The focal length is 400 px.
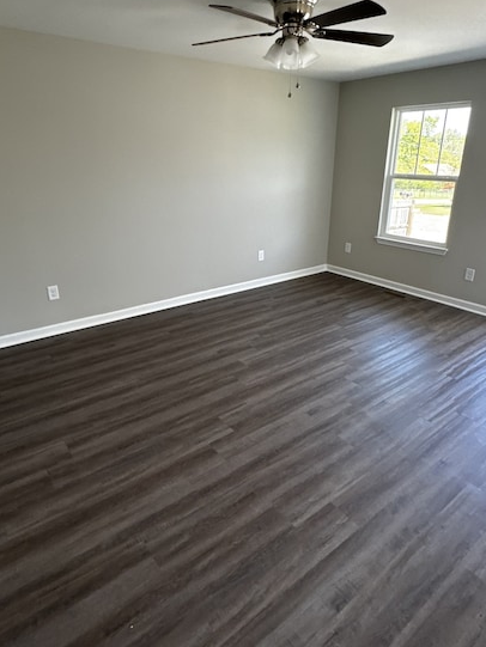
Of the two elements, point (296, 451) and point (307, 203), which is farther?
point (307, 203)

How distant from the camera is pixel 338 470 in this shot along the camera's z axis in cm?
218

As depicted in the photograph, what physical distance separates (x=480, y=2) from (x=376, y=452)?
2730mm

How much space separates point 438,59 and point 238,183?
89.5 inches

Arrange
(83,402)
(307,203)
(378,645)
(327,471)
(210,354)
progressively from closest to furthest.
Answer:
(378,645) → (327,471) → (83,402) → (210,354) → (307,203)

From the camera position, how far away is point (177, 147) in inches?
152

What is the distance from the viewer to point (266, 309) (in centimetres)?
433

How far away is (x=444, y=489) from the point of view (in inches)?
81.7

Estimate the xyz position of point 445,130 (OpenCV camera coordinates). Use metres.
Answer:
(2.16, -2.07, 4.14)

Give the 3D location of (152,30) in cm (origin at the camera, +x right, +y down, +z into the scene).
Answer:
(-67, -219, 285)

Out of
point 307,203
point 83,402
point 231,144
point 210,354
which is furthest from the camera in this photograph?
point 307,203

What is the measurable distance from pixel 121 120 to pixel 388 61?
2.62 m

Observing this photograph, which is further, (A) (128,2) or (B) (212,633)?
(A) (128,2)

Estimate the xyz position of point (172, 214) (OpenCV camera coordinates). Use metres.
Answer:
(-0.72, -1.14, 4.07)

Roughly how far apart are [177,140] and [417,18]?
2234 mm

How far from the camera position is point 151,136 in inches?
145

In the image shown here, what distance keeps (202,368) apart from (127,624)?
1.79 metres

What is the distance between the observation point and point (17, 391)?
286 centimetres

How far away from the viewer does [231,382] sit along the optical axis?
2.97m

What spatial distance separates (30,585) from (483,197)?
460cm

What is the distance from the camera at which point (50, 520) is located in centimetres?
191

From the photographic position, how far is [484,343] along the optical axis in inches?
141

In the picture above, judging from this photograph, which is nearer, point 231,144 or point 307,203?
point 231,144
